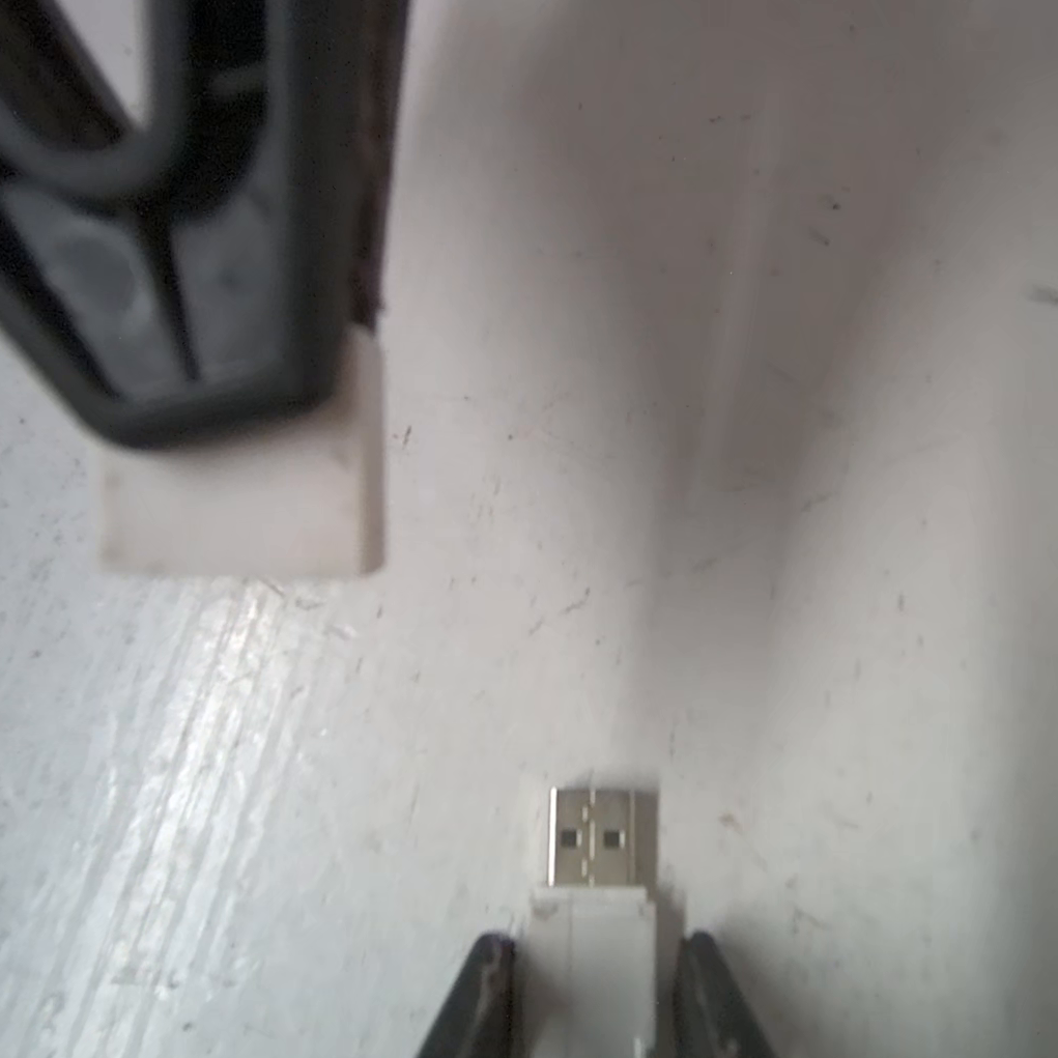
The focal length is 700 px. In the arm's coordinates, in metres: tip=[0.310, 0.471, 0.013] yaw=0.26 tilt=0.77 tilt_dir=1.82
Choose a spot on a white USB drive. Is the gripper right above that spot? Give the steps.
White USB drive: pixel (592, 994)
Spot straight below the gripper: (598, 975)
Gap right in the picture ≈ -0.001 m
Gap up in the picture ≈ -0.002 m
Picture right, in the arm's axes = (cos(yaw), sin(yaw)) = (cos(0.26), sin(0.26)) = (0.966, 0.257)
Picture up, in the arm's axes = (-sin(yaw), cos(yaw)) = (-0.257, 0.966)
Move = gap right · picture right + gap up · picture up = -0.001 · (0.966, 0.257) + (-0.002) · (-0.257, 0.966) = (0.000, -0.002) m
New position = tip + move = (0.310, 0.471) + (0.000, -0.002) = (0.310, 0.469) m
Length of the move = √(0.000² + (-0.002)²) = 0.002 m
Lined up (within 0.02 m)? 0.002 < 0.02, so yes
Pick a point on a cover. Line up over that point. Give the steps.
Cover: pixel (242, 509)
Spot straight below the gripper: (598, 975)
Gap right in the picture ≈ -0.023 m
Gap up in the picture ≈ 0.036 m
Picture right, in the arm's axes = (cos(yaw), sin(yaw)) = (cos(0.26), sin(0.26)) = (0.966, 0.257)
Picture up, in the arm's axes = (-sin(yaw), cos(yaw)) = (-0.257, 0.966)
Move = gap right · picture right + gap up · picture up = -0.023 · (0.966, 0.257) + 0.036 · (-0.257, 0.966) = (-0.031, 0.029) m
New position = tip + move = (0.310, 0.471) + (-0.031, 0.029) = (0.279, 0.500) m
Length of the move = √((-0.031)² + 0.029²) = 0.042 m
Lined up before the move (within 0.02 m)? 0.042 ≥ 0.02, so no
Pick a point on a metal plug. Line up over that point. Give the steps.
Metal plug: pixel (603, 837)
Spot straight below the gripper: (598, 975)
Gap right in the picture ≈ 0.001 m
Gap up in the picture ≈ 0.016 m
Picture right, in the arm's axes = (cos(yaw), sin(yaw)) = (cos(0.26), sin(0.26)) = (0.966, 0.257)
Picture up, in the arm's axes = (-sin(yaw), cos(yaw)) = (-0.257, 0.966)
Move = gap right · picture right + gap up · picture up = 0.001 · (0.966, 0.257) + 0.016 · (-0.257, 0.966) = (-0.003, 0.016) m
New position = tip + move = (0.310, 0.471) + (-0.003, 0.016) = (0.307, 0.487) m
Length of the move = √((-0.003)² + 0.016²) = 0.016 m
Lined up before the move (within 0.02 m)? 0.016 < 0.02, so yes
